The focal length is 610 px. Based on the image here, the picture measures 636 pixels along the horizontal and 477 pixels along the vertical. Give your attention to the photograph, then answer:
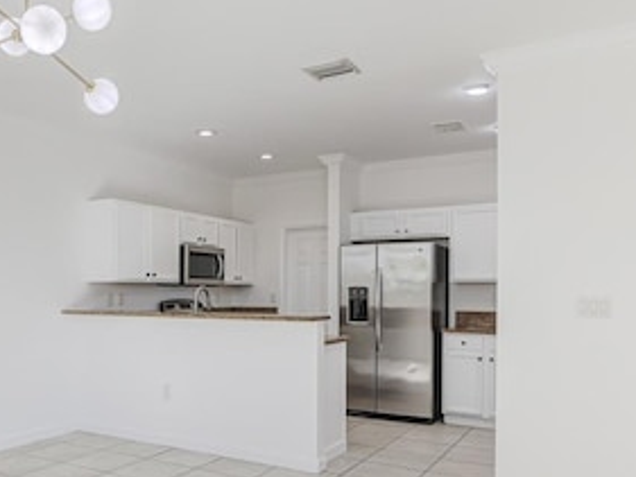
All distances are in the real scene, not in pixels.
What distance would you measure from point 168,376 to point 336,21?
114 inches

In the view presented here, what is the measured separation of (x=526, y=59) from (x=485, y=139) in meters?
2.18

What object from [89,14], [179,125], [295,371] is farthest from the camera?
[179,125]

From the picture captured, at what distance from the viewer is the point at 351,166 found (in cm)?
672

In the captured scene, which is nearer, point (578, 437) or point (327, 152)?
point (578, 437)

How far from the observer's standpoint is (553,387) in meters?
3.64

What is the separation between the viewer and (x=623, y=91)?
12.0ft

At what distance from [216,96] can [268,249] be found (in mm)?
3243

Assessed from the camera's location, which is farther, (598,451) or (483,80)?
(483,80)

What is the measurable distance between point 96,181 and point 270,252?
8.53 feet

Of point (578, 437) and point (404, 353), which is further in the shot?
point (404, 353)

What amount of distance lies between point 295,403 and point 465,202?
125 inches

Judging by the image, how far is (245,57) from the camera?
3730 mm

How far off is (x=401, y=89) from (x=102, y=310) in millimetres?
3011

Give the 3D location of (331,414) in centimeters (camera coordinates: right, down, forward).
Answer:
(7, 130, 445)

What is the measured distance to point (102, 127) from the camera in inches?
198

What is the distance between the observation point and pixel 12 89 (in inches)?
155

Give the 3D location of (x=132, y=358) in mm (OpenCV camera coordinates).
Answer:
(-1565, 1008, 4805)

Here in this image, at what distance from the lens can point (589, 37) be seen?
3.68 m

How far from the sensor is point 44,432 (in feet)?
14.9

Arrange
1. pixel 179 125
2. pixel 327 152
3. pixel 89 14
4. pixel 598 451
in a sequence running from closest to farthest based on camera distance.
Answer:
pixel 89 14, pixel 598 451, pixel 179 125, pixel 327 152

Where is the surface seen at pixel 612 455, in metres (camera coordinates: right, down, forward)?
(1.49, 1.17, 3.51)

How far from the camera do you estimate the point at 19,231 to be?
450 cm
